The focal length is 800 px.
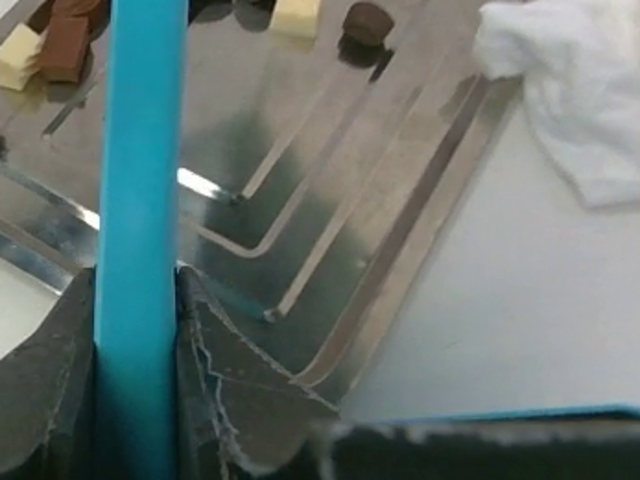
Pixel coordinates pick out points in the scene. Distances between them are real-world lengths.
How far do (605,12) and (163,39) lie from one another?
15.23 inches

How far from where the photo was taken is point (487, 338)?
0.372 meters

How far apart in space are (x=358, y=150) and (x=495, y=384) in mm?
128

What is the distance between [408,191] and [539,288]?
0.237 ft

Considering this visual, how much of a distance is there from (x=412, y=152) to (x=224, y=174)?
94mm

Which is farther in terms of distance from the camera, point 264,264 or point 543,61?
point 543,61

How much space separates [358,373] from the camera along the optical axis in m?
0.352

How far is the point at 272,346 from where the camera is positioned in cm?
35.6

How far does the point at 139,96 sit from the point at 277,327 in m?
0.257

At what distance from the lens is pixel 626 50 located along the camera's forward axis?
1.411ft

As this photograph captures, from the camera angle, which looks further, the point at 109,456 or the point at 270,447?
the point at 109,456

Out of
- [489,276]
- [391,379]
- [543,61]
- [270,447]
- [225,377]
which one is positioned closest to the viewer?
[270,447]

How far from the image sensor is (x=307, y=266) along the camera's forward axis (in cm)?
37.7

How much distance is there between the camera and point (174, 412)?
10.6cm

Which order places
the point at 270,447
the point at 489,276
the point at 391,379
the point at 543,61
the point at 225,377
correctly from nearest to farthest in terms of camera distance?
the point at 270,447
the point at 225,377
the point at 391,379
the point at 489,276
the point at 543,61

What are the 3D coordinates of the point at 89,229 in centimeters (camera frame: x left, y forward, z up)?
(11.0, 36.9, 0.4)

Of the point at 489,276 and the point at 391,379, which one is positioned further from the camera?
the point at 489,276

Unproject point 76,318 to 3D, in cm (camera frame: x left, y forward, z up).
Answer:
(3.4, 10.9, -1.1)

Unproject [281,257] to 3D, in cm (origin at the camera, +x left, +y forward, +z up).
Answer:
(1.9, 37.7, -0.8)

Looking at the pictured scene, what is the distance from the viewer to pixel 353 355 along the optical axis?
14.05 inches

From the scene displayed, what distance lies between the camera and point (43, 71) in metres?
0.396

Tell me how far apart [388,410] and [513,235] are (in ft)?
0.351

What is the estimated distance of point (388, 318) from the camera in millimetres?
367
